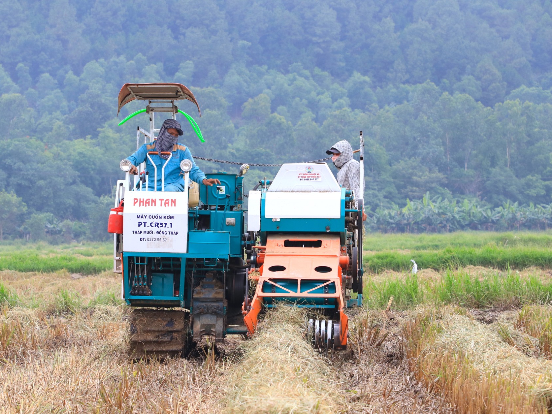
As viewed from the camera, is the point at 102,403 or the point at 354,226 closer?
the point at 102,403

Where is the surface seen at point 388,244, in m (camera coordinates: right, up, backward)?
(5.53, -1.87, -70.97)

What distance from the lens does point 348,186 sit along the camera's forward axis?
18458 mm

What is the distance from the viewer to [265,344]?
12.2 metres

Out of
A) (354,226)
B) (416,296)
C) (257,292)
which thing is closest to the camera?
(257,292)

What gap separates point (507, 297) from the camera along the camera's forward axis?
20767 millimetres

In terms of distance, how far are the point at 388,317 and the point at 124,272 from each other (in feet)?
19.0

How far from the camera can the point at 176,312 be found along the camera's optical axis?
15034 mm

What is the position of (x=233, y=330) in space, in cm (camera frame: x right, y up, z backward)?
(-45, -133, -1549)

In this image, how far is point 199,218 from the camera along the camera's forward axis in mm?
16168

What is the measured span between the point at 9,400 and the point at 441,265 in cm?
2703

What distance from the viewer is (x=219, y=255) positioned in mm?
14607

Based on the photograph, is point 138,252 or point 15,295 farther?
point 15,295

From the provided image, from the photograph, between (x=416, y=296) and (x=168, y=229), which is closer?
(x=168, y=229)

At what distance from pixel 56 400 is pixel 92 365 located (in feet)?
7.92

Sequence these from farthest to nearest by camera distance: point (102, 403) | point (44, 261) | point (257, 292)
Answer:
point (44, 261)
point (257, 292)
point (102, 403)

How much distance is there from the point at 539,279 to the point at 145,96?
8496mm

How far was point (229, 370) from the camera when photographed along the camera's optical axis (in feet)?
43.7

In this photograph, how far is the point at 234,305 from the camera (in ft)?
53.3

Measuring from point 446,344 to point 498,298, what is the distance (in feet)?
22.3

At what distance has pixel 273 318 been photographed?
1333 cm

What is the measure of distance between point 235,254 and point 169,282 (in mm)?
1079

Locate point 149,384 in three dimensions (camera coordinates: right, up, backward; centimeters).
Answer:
(-111, -157, -1267)
